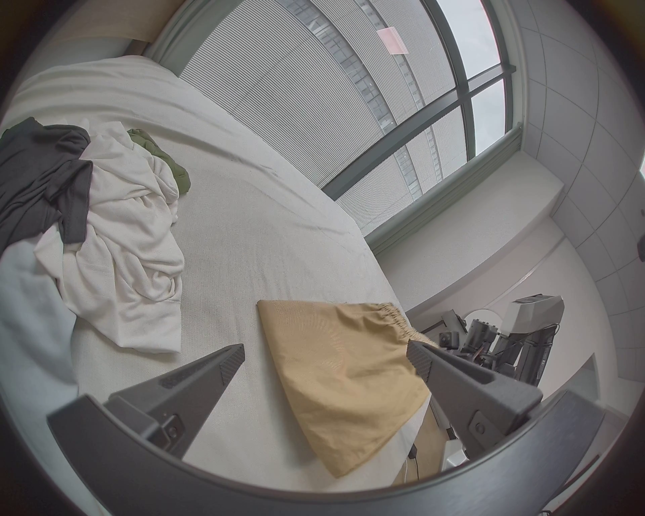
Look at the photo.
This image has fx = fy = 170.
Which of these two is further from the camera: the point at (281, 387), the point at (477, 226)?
the point at (477, 226)
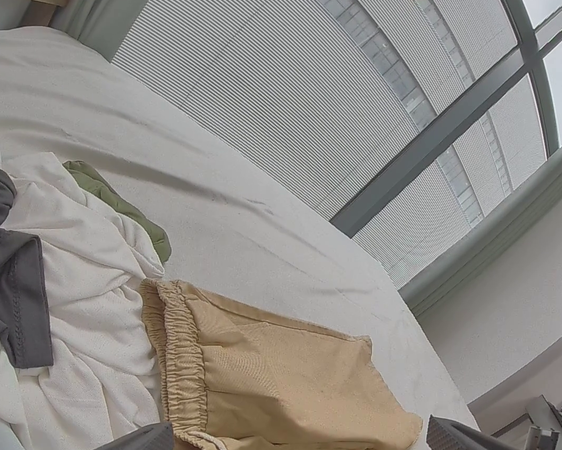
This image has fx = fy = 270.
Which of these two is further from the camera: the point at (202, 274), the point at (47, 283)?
the point at (202, 274)
